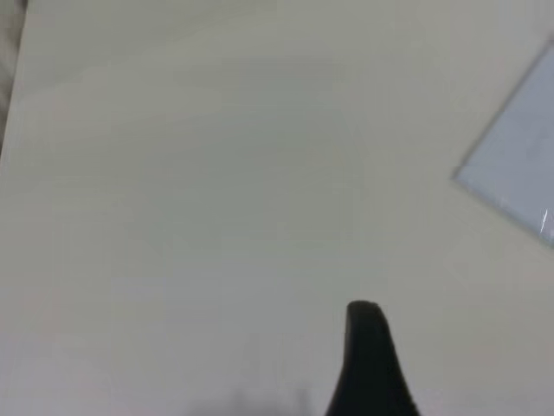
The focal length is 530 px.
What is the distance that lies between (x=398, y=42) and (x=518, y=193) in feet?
0.746

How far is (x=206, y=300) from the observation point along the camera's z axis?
54.0 centimetres

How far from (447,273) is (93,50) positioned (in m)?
0.480

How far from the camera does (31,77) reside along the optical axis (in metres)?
0.626

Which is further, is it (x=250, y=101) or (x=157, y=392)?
(x=250, y=101)

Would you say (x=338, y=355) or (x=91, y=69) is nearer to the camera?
(x=338, y=355)

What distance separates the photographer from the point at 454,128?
0.607m

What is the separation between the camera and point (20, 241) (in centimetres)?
56.0

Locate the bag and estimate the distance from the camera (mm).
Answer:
(519,165), 591 mm

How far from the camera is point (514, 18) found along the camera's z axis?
25.78 inches

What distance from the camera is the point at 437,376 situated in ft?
1.703

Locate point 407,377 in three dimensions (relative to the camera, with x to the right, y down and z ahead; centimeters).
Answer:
(12.1, 15.9, 51.9)

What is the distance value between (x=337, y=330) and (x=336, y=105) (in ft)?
0.845

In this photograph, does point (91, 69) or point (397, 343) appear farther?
point (91, 69)

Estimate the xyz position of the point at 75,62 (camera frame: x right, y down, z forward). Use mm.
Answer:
(-244, -179, 632)

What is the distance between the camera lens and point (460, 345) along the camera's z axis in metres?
0.529

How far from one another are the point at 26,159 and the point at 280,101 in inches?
11.41

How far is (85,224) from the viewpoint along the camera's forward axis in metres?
0.566
